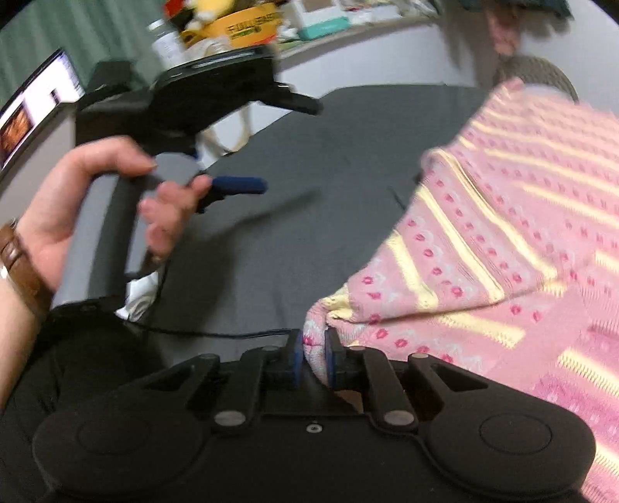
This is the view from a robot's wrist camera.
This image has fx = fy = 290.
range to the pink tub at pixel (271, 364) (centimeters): not in the image
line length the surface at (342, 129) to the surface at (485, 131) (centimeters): 22.9
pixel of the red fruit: red fruit not found
